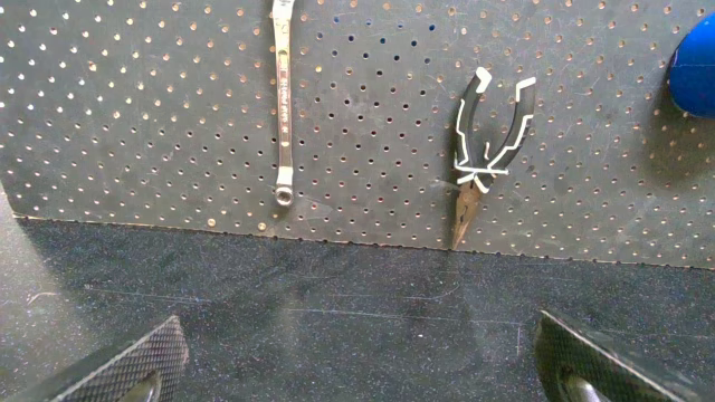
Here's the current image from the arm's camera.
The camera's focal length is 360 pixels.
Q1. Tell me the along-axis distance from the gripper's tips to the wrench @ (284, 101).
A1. Approximately 24.0 centimetres.

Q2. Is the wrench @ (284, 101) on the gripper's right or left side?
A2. Left.

